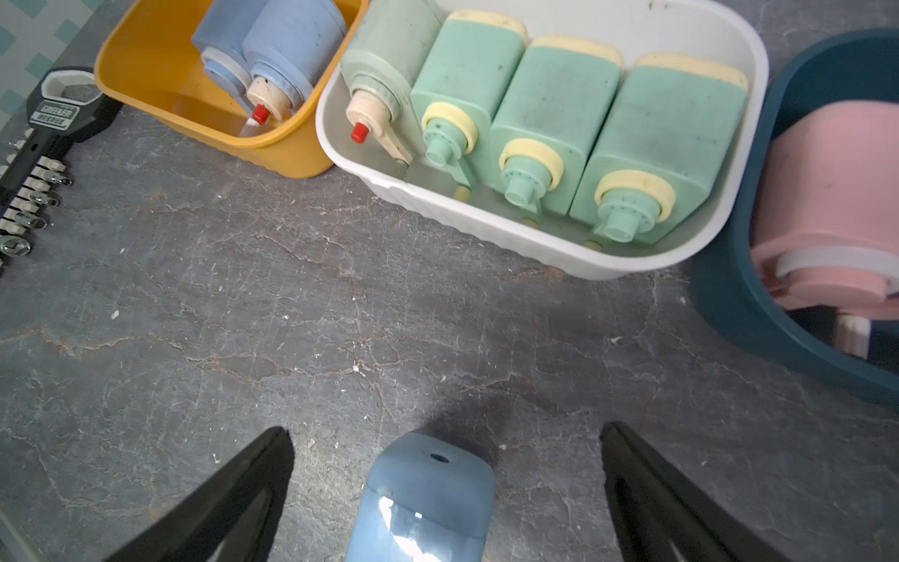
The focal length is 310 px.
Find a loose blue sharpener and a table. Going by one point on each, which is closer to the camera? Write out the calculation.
Loose blue sharpener: pixel (428, 496), depth ≈ 12.6 cm
Table: pixel (341, 316), depth ≈ 24.1 cm
Depths: 12.6 < 24.1
Closer: loose blue sharpener
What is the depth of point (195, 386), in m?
0.248
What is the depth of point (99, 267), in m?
0.302
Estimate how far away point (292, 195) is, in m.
0.282
